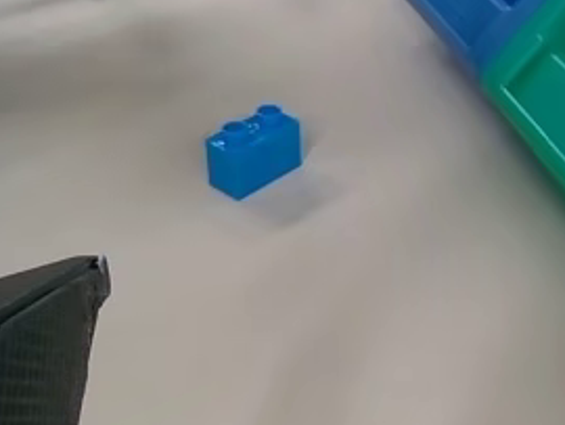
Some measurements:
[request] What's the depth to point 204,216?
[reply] Roughly 27.4 centimeters
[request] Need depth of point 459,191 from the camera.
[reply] Roughly 27.3 centimeters
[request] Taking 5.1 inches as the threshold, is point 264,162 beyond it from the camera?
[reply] Yes
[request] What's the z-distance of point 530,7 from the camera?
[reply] Roughly 27.3 centimeters
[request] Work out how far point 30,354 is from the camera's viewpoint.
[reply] Roughly 8.0 centimeters
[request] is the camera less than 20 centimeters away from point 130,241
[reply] No
